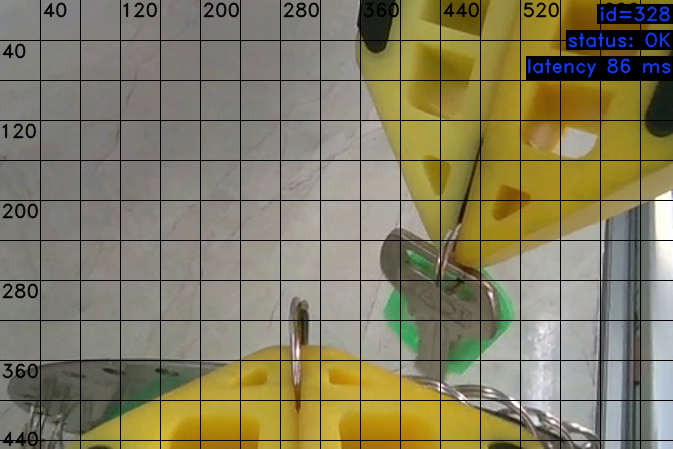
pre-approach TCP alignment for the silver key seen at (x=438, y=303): 2.5 centimetres right and 0.1 centimetres up
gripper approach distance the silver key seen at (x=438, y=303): 1.7 centimetres
